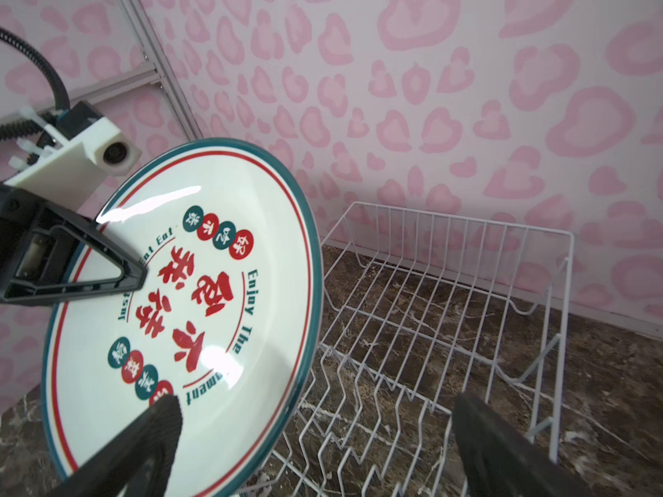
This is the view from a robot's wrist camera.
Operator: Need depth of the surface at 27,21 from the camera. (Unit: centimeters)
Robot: ~47.0 centimeters
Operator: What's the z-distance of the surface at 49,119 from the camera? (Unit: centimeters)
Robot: ~20.0 centimeters
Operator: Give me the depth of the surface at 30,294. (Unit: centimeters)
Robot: ~16.3 centimeters
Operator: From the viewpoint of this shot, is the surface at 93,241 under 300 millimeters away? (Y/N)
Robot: Y
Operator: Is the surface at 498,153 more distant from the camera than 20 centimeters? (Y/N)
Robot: Y
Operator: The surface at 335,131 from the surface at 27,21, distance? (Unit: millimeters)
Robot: ~589 millimeters
